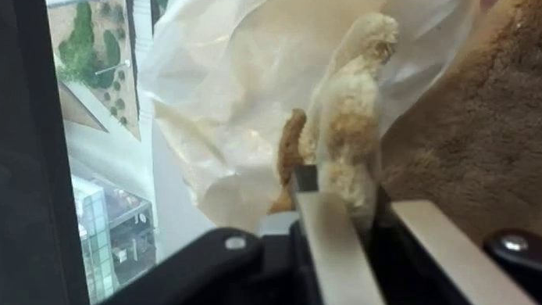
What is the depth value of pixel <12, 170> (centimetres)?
108.3
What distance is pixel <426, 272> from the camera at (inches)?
4.6
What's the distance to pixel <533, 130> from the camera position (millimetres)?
170
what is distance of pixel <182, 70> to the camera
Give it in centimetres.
23.3
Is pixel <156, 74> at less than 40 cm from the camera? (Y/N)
Y.
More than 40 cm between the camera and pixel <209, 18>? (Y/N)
N.
